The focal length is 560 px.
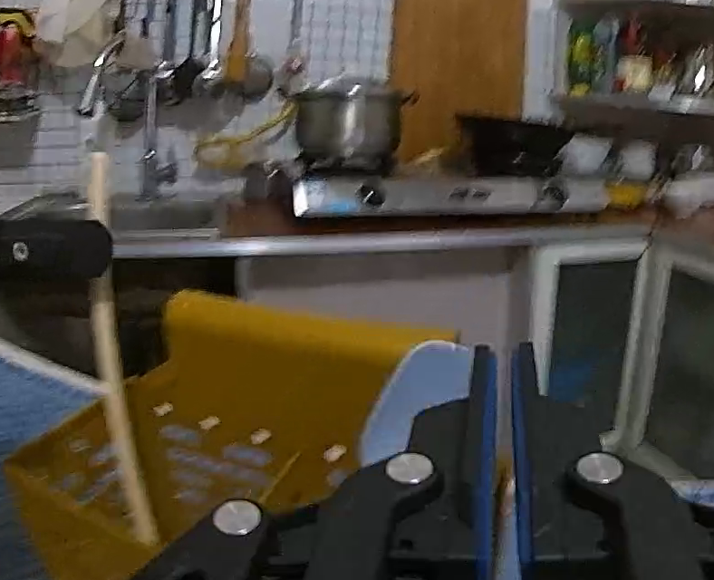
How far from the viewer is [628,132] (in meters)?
1.61

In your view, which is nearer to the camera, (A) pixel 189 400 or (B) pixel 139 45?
(A) pixel 189 400

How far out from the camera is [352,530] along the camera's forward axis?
72 mm

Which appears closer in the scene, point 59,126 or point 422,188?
point 422,188

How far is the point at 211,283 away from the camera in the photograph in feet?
3.61

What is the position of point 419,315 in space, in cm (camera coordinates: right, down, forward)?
(13.0, 5.4, 115.8)

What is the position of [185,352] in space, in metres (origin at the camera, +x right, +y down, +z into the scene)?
(-0.064, 0.024, 0.199)

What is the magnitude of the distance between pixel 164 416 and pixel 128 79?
1.36m

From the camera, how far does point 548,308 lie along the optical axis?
45.57 inches

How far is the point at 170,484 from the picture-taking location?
22.3 centimetres

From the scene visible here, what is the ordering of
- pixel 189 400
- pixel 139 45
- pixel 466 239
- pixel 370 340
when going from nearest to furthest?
pixel 370 340, pixel 189 400, pixel 466 239, pixel 139 45

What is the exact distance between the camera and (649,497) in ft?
0.22

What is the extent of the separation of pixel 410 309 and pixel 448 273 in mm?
109

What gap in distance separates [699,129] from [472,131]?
903 mm

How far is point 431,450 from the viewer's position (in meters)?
0.09

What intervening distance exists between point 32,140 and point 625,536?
166.0 cm

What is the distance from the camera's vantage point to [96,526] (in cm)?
13.9

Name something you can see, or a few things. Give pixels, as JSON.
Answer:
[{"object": "light blue spatula", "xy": [408, 399]}]
